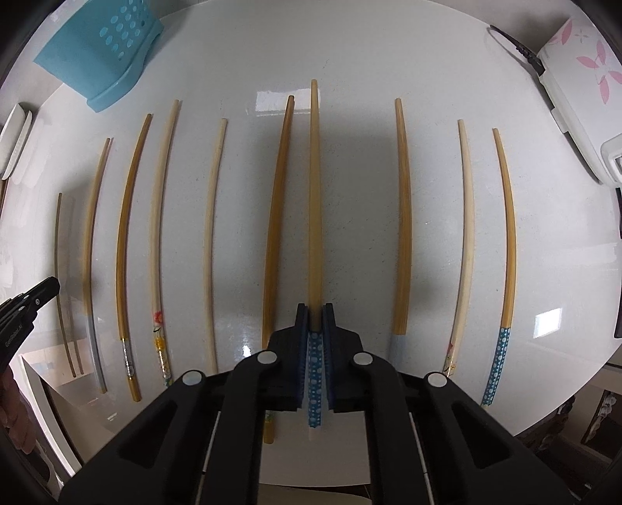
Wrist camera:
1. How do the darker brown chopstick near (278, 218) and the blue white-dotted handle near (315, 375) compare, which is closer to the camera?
blue white-dotted handle
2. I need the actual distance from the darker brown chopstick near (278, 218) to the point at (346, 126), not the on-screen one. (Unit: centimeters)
7.7
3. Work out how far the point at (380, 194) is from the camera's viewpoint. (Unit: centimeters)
14.0
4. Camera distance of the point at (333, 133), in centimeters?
14.3
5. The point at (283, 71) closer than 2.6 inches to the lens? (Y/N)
N
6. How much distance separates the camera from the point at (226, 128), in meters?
0.144
